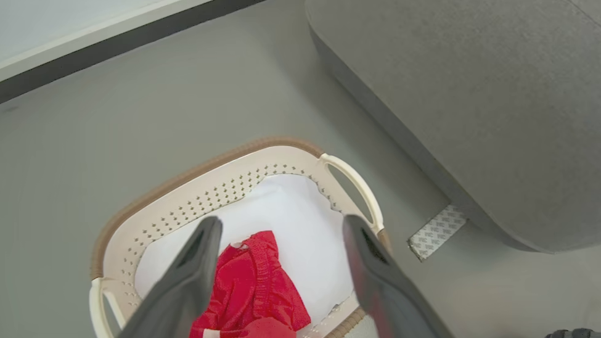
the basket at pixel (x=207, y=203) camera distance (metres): 0.407
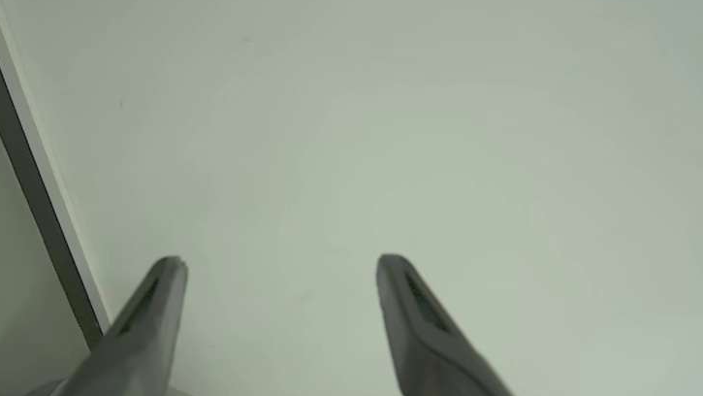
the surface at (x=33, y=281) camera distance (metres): 0.696
